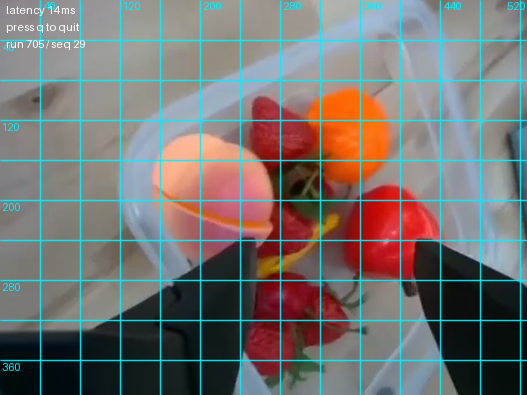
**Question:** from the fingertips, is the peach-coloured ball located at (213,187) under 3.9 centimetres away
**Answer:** No.

